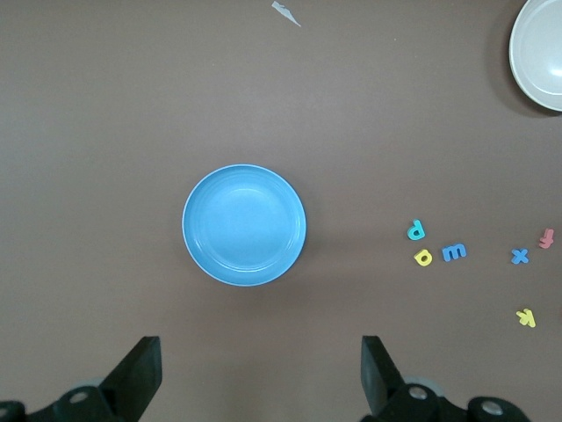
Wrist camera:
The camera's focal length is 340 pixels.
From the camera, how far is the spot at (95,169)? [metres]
0.557 m from the camera.
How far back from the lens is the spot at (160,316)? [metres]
0.592 m from the camera.
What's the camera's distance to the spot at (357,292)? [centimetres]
Roughly 58.1 cm.
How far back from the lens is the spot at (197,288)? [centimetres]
Its depth is about 58.4 cm.
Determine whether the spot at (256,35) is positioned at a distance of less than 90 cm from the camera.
Yes
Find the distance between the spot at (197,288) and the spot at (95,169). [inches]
Close to 10.2 in.
